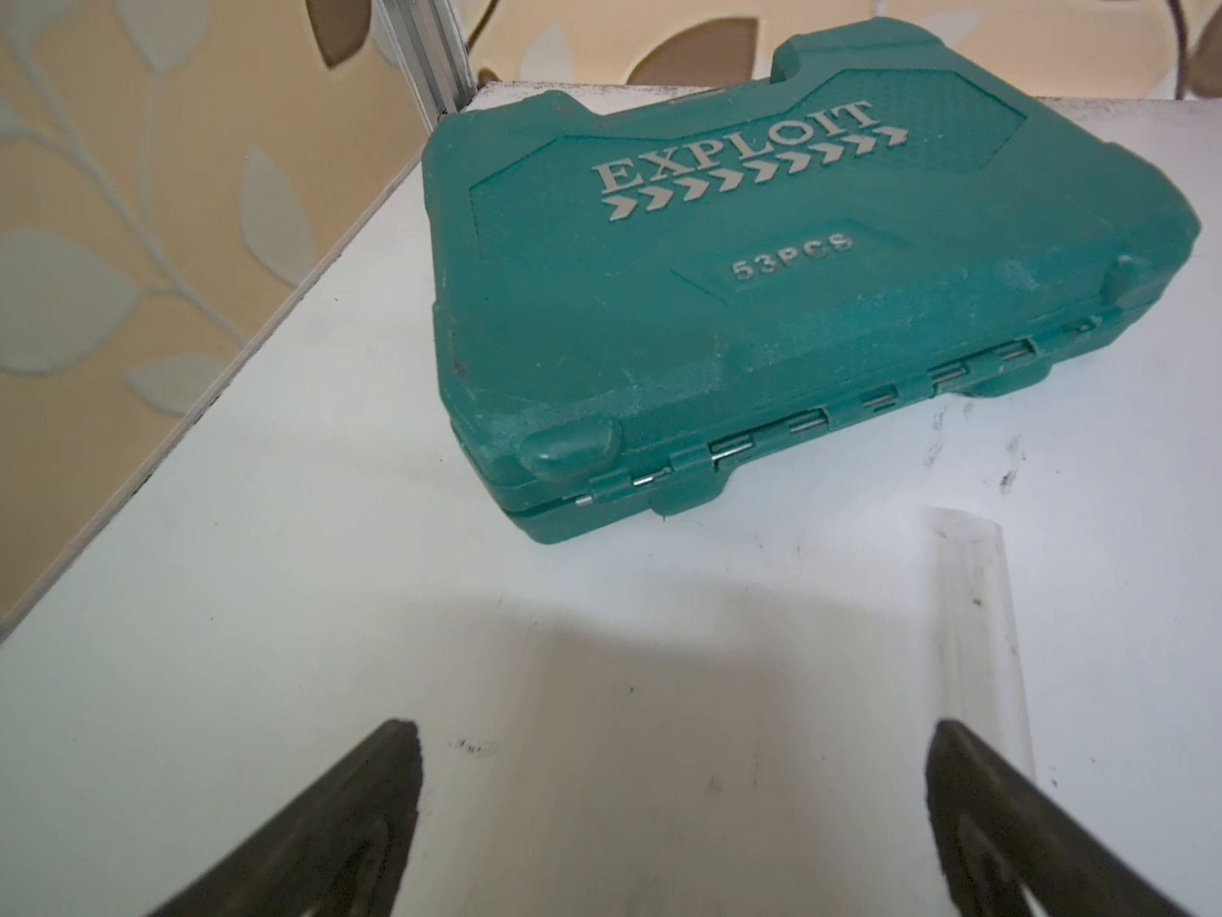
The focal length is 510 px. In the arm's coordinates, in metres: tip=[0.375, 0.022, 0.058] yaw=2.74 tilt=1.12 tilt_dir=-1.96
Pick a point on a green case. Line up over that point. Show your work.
Green case: at (732, 269)
Spot straight below the gripper: (679, 783)
Offset right in the image: about 0.019 m
Offset up in the image: about 0.118 m
Image right, in the arm's axes = (cos(yaw), sin(yaw)) = (cos(2.74), sin(2.74)) = (-0.920, 0.391)
Image up, in the arm's axes = (-sin(yaw), cos(yaw)) = (-0.391, -0.920)
Move = offset right * image right + offset up * image up = 0.019 * (-0.920, 0.391) + 0.118 * (-0.391, -0.920) = (-0.064, -0.101) m
Target = tip + move = (0.375, 0.022) + (-0.064, -0.101) = (0.311, -0.079) m
Distance to move = sqrt((-0.064)^2 + (-0.101)^2) = 0.120 m
Lined up to begin with (within 0.02 m)? 0.120 >= 0.02, so no
